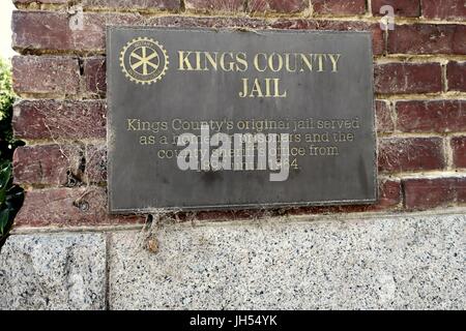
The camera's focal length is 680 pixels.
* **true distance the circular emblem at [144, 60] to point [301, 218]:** 0.38 m
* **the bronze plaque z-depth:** 1.14 m
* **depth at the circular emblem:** 1.11 m
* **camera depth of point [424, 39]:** 1.20 m
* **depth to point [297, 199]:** 1.15 m
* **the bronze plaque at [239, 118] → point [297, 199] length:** 0.17 m
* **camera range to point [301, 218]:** 1.17 m
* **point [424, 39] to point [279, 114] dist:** 0.30 m
